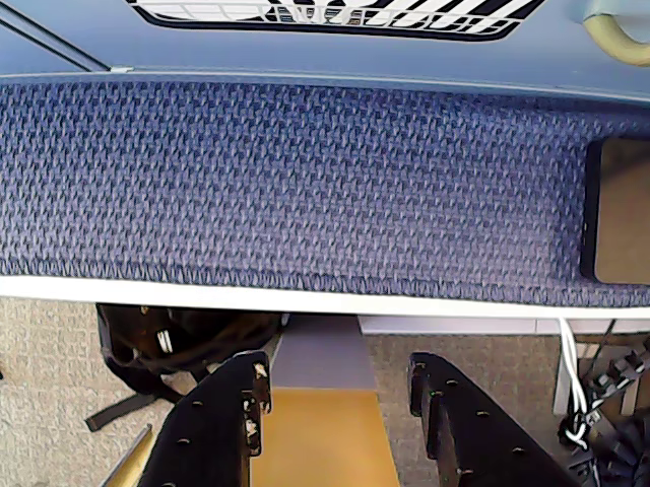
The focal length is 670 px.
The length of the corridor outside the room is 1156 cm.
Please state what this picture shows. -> The picture shows a robotic gripper in front of a surface covered with blue woven fabric, with a carpeted floor below.
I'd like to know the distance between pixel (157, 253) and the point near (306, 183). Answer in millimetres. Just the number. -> 81
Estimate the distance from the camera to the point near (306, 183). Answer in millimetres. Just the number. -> 321
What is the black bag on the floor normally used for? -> Carrying personal belongings.
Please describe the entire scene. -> A blue woven mat covers a white-edged surface, with a dark-framed, flat rectangular object resting at its right end and a pale blue surface behind it. Below the edge, a black bag and some cables are visible on a carpeted floor. Two black gripper fingers extend into view from the bottom of the picture.
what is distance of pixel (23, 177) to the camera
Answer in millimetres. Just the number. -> 319
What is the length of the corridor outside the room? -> The corridor outside the room is 1156 cm long.
